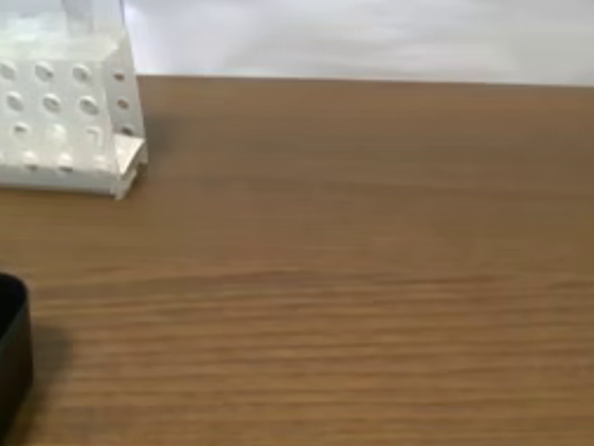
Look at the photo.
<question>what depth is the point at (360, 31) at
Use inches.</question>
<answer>approximately 23.9 in</answer>
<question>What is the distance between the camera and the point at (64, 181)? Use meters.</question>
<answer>approximately 0.486 m</answer>
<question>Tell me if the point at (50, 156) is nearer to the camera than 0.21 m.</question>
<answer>no</answer>
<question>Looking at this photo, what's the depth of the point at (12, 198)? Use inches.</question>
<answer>approximately 19.2 in</answer>
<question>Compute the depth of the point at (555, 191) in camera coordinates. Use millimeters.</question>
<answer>approximately 478 mm</answer>
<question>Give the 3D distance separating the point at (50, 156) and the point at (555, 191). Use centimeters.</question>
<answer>approximately 31.2 cm</answer>
